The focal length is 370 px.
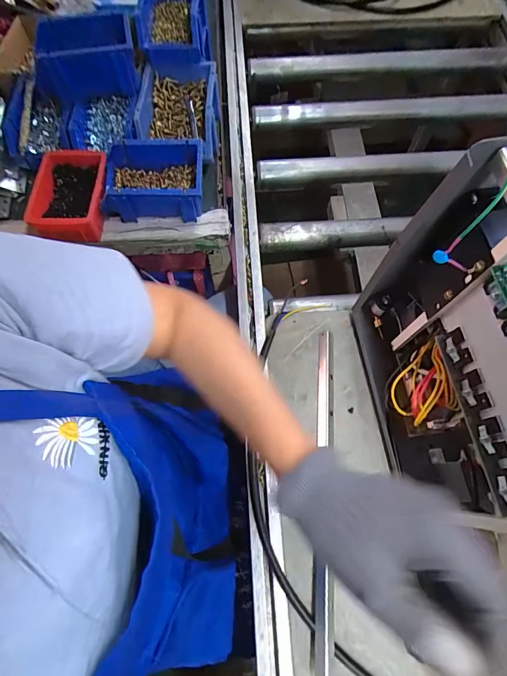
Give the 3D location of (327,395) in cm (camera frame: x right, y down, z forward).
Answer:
(10.4, 8.1, 51.7)

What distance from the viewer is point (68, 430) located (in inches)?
9.21

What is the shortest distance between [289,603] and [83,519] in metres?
0.319

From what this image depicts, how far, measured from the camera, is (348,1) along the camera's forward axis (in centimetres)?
84.9

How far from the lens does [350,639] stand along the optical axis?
0.416m

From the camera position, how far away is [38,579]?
0.196 metres

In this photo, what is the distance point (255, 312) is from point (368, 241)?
0.845ft

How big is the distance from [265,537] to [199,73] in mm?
741

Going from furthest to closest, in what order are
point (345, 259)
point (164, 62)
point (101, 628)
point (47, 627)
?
point (345, 259), point (164, 62), point (101, 628), point (47, 627)

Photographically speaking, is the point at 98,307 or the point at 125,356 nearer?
the point at 98,307

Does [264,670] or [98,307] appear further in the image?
[264,670]

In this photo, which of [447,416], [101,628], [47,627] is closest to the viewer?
[47,627]

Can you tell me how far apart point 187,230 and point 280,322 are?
0.694 ft

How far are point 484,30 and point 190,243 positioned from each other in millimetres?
903

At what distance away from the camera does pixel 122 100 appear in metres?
0.617

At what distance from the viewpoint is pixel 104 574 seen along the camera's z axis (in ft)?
0.788

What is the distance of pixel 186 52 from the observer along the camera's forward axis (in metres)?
0.629

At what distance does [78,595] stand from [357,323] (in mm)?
457

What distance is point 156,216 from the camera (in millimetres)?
595

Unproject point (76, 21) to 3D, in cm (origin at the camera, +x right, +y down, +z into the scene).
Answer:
(-28.9, -51.7, 60.0)

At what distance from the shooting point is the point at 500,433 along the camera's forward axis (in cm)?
34.2

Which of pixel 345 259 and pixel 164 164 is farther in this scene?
pixel 345 259

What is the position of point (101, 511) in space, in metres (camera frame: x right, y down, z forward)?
(-0.103, 0.117, 0.248)
